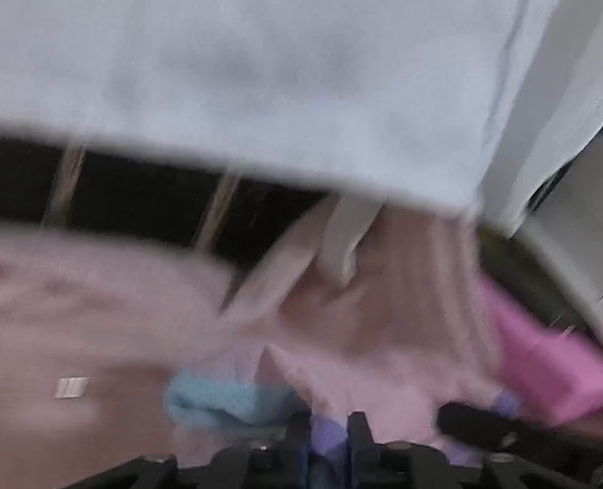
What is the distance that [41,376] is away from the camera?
0.228 meters

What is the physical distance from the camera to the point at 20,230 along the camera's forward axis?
0.288 m

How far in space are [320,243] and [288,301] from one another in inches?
2.03

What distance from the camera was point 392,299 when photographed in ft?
1.103

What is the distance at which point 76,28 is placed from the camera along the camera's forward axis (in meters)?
0.221

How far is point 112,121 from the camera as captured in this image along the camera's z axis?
238mm

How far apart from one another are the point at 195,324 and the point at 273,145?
0.138 meters

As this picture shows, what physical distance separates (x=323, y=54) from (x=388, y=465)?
0.725ft

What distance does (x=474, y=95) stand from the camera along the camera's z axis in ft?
0.940

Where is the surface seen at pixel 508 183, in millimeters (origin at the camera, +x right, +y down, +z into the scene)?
(175, -57, 374)

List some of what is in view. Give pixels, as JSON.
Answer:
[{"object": "pink garment", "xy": [367, 382]}]

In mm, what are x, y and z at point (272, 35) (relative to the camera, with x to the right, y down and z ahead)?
(-17, -116, 242)

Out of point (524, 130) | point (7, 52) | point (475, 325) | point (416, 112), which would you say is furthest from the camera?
point (524, 130)

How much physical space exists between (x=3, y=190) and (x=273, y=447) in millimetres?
321

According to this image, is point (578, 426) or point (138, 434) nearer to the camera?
point (138, 434)

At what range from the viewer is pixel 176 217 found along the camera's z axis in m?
0.388

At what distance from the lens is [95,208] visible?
0.355m

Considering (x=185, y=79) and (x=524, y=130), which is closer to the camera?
(x=185, y=79)
